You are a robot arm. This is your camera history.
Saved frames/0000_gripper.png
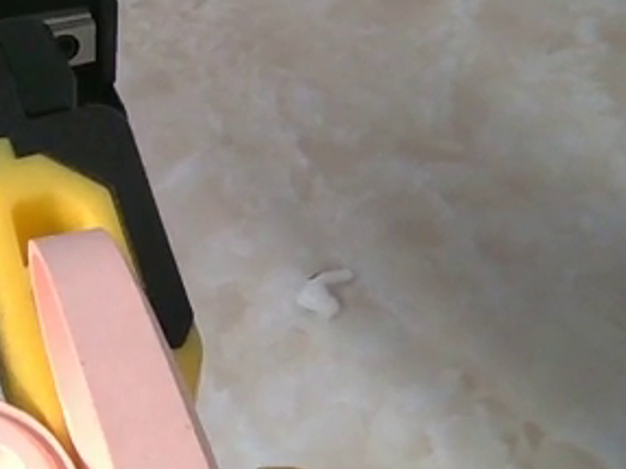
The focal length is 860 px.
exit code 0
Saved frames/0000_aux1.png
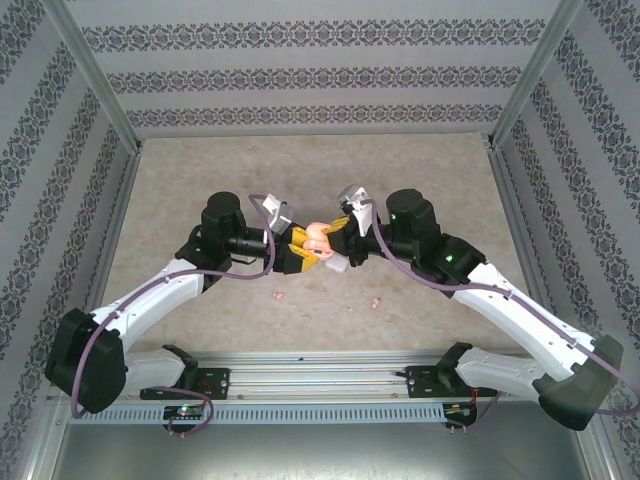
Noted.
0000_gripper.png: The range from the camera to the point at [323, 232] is 481 millimeters.
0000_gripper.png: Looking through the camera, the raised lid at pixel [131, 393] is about 75 millimeters away.
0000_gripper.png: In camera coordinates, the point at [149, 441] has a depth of 72 millimeters.
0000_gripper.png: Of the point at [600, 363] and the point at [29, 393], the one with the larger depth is the point at [600, 363].
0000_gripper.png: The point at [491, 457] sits 393 millimeters from the camera.
